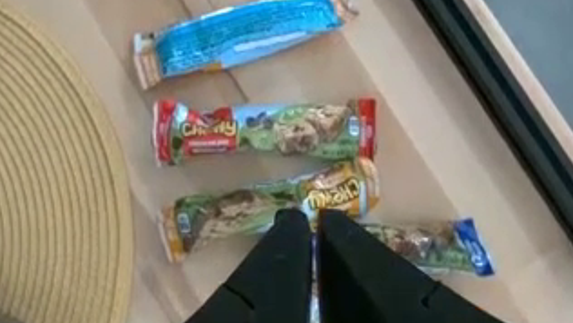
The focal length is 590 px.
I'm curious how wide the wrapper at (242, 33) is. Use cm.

3.4

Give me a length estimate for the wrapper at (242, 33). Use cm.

13.6

